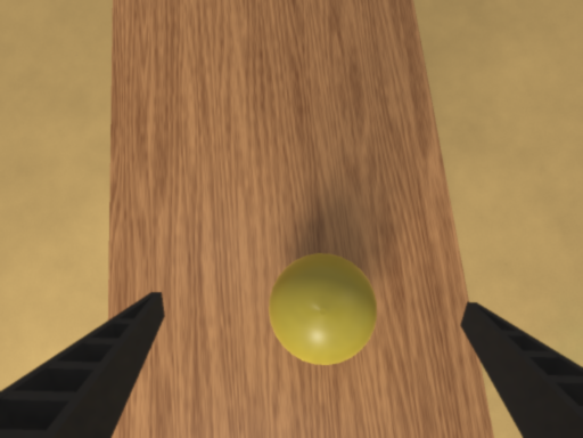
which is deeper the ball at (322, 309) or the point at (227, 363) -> point at (227, 363)
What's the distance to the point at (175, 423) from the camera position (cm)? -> 20.1
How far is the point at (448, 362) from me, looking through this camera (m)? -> 0.196
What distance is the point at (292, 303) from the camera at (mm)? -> 157
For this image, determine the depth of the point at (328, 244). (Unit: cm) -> 21.4
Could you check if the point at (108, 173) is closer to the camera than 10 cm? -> no
